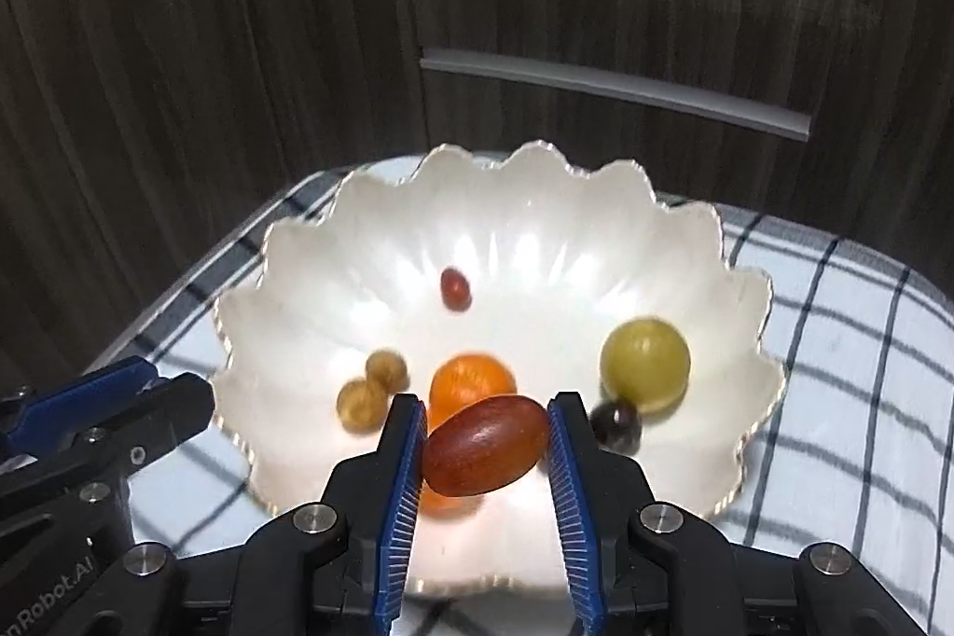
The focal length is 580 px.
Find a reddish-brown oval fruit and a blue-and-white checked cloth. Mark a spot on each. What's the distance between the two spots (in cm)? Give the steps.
Reddish-brown oval fruit: at (494, 438), depth ≈ 11.0 cm
Blue-and-white checked cloth: at (893, 448), depth ≈ 24.8 cm
Offset across the image ≈ 23.7 cm
Depth offset = 24.8 - 11.0 = 13.8 cm
Distance = sqrt(offset across the image^2 + depth offset^2) = sqrt(23.7^2 + 13.8^2) = 27.4 cm
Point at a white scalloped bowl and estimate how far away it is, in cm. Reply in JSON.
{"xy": [561, 249], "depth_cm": 37.0}
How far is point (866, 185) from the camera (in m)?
0.644
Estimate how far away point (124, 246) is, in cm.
85.4
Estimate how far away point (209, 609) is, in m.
0.061
